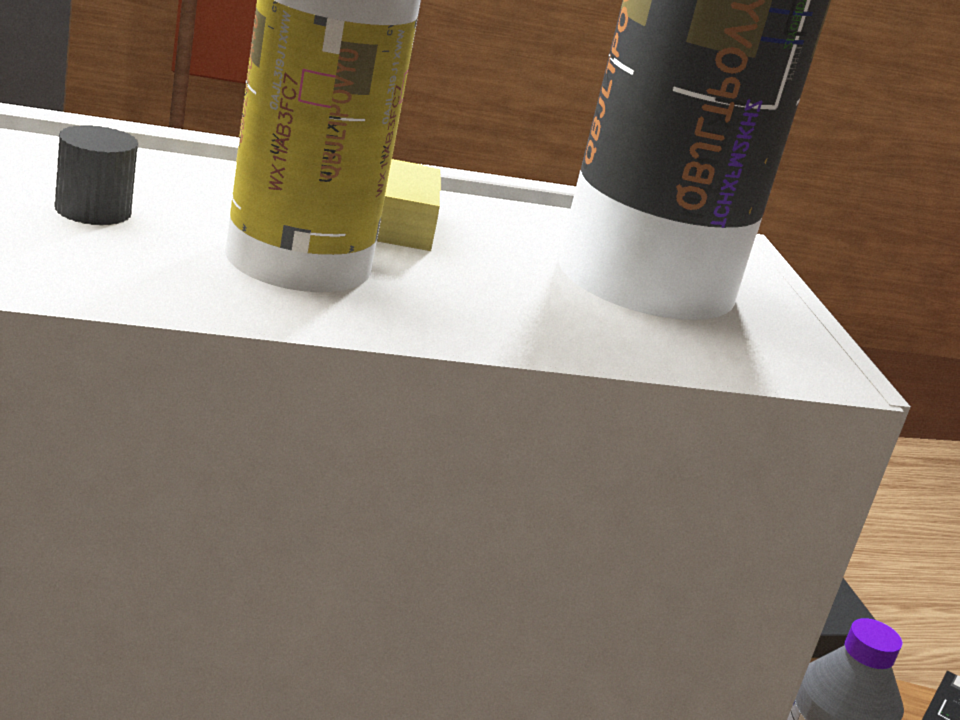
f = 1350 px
I'd like the distance from the camera to point (890, 646).
Seen from the camera, point (890, 646) lies at a depth of 78.3 cm.
what is distance of point (627, 276) to the camera
The distance from the camera to point (627, 276) comes out to 53.1 cm.
Tell me the distance from the camera to the cap near (95, 174).
Measured from the camera, the cap near (95, 174) is 49.4 cm away.
Ranking point (167, 709) and point (918, 64) by distance from the camera, which comes out farther?
Comparing point (167, 709) with point (918, 64), the object at greater depth is point (918, 64).
Are the camera and point (235, 708) less than 30 cm apart?
no
Does point (366, 656) or point (821, 58) sit farther from the camera?
As for point (366, 656) and point (821, 58), the farther away is point (821, 58).
From point (821, 58), how far is the cap near (95, 174)?
Between point (821, 58) and the cap near (95, 174), the distance is 311.6 cm.
